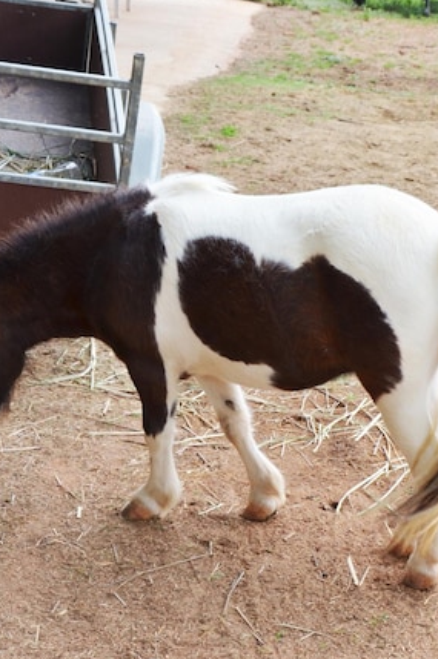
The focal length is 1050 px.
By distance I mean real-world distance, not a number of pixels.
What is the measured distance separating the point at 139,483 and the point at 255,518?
0.53 meters

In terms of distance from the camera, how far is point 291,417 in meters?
4.64

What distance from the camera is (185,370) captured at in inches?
140

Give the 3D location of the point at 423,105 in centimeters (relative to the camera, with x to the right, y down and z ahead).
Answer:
(208, -228, 1076)

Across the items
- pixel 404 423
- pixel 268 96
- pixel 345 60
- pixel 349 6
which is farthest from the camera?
pixel 349 6

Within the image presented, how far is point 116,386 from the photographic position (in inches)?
190

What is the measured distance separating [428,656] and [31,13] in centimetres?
458

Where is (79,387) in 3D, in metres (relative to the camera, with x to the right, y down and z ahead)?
(-0.64, 0.27, 4.79)

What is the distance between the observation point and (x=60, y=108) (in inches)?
242

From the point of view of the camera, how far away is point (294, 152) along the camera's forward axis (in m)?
8.62

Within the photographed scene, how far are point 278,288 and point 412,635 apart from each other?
1.15m

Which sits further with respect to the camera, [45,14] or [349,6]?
[349,6]

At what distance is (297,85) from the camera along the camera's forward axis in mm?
11611

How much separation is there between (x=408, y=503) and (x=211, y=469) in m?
1.17

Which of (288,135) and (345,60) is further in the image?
(345,60)

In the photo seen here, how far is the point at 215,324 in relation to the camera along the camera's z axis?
3348 mm

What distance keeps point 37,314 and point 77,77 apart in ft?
3.41

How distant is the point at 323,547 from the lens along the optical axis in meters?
3.66

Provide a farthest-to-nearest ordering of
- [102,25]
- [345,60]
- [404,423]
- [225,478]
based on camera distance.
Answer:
[345,60], [102,25], [225,478], [404,423]

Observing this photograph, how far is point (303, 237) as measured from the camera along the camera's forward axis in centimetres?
319

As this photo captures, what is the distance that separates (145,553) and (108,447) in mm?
780

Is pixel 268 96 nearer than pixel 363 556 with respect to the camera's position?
No

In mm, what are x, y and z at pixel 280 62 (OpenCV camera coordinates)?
(752, -3267, 12951)
